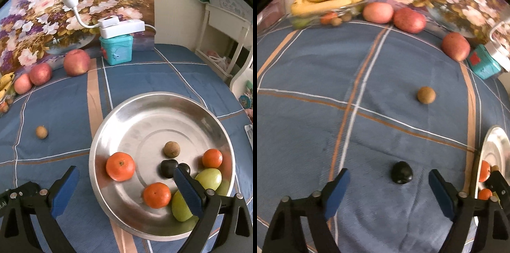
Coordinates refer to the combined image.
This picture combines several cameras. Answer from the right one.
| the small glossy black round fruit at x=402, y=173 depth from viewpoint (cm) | 12.9 |
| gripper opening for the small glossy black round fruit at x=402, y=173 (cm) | 2.6 |
